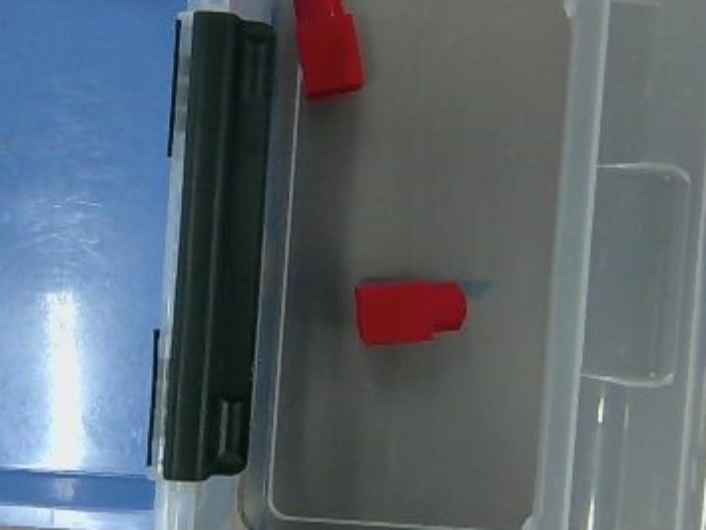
Query: The surface at (401, 98) — depth? Tell me briefly.
Result: 52 cm.
Query: Distance of the surface at (457, 108) from the lens? Tell me briefly.
Result: Somewhere near 52 cm.
Query: Depth to the surface at (306, 499), please. Tell me briefly.
Result: Looks like 53 cm.
Query: distance camera the surface at (383, 56)
Tell me briefly.
Result: Estimated at 52 cm.
Query: Roughly how far is the surface at (463, 74) from the surface at (383, 56) in the actual scene? Tell me briefly.
Result: About 5 cm apart.
Query: does the camera sit more than 20 cm from the surface at (18, 297)
(Y/N)
Result: Y
Query: How far is the surface at (463, 74) from where the picture was taken? Tell me briefly.
Result: The surface at (463, 74) sits about 52 cm away.
